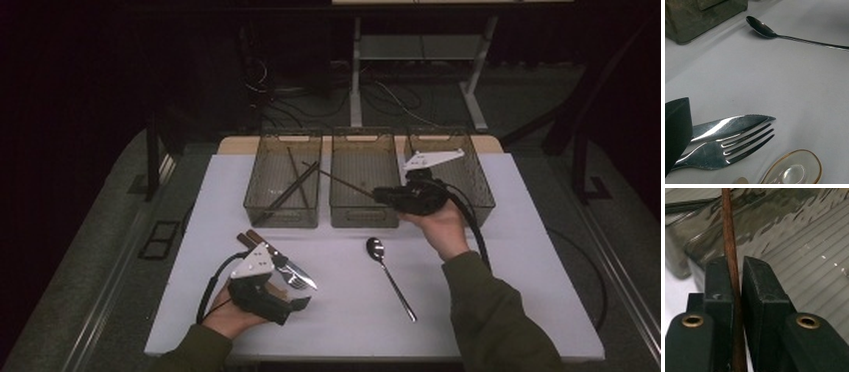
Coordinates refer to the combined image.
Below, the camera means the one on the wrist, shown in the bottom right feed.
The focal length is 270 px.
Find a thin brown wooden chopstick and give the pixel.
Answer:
(729,234)

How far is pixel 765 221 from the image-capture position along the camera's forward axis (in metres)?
0.256

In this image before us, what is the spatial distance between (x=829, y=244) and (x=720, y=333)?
249mm

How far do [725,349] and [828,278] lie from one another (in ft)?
0.700

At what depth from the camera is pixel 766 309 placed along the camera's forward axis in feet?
0.246

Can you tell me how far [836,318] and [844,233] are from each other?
4.24 inches

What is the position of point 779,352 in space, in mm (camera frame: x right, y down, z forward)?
(6, 20, 79)

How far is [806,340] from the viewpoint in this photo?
66 mm

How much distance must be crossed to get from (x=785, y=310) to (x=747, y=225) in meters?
0.172

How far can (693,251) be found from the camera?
204mm

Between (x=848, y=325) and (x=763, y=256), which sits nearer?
(x=848, y=325)

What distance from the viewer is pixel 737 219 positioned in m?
0.222

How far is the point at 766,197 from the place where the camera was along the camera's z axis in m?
0.232

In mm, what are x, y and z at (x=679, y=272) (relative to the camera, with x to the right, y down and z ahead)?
(-78, -7, 263)

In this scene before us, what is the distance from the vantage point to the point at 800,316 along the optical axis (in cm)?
7.4

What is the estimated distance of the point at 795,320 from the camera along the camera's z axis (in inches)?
2.86

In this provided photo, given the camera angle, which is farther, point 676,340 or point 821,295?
point 821,295

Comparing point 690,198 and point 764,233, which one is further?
point 690,198
